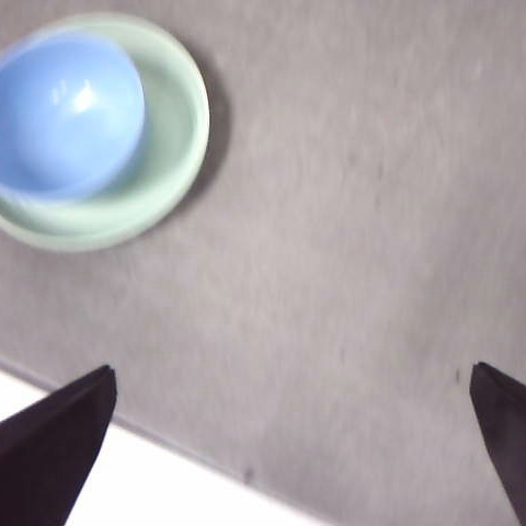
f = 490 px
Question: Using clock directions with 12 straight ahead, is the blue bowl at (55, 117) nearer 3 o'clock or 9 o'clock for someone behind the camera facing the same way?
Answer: 9 o'clock

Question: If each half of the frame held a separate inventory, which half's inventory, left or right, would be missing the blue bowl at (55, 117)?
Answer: right

